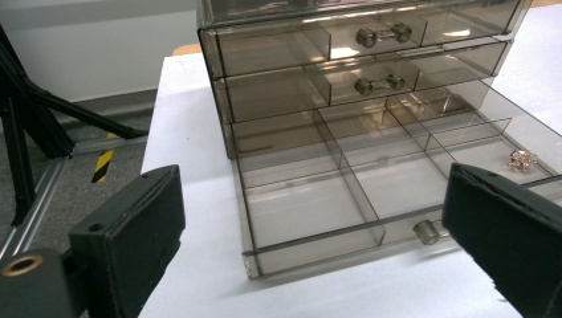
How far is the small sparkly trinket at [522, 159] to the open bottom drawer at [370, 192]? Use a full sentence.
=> A string stretched from the small sparkly trinket at [522, 159] to the open bottom drawer at [370, 192] would measure 12.0 cm.
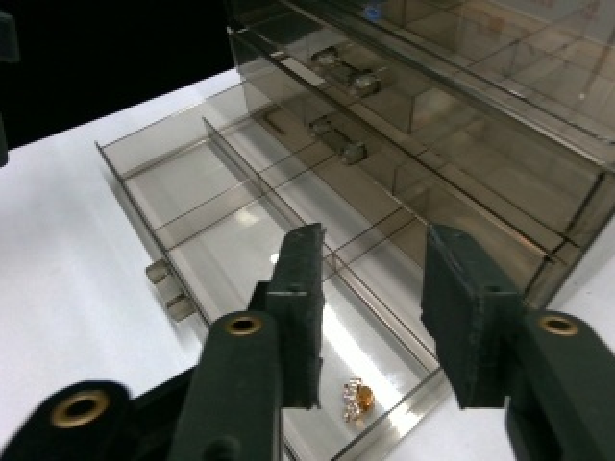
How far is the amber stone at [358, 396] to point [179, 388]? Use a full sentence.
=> A string stretched from the amber stone at [358, 396] to point [179, 388] would measure 12.2 cm.
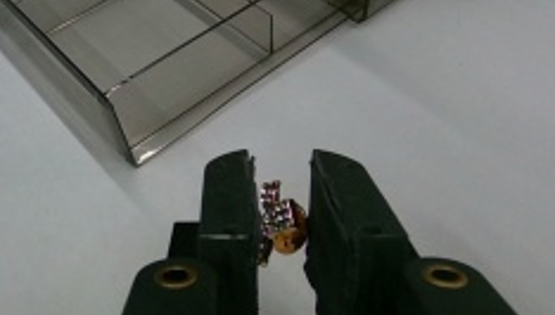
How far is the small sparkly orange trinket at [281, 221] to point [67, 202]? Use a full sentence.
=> A string stretched from the small sparkly orange trinket at [281, 221] to point [67, 202] would measure 8.7 cm.
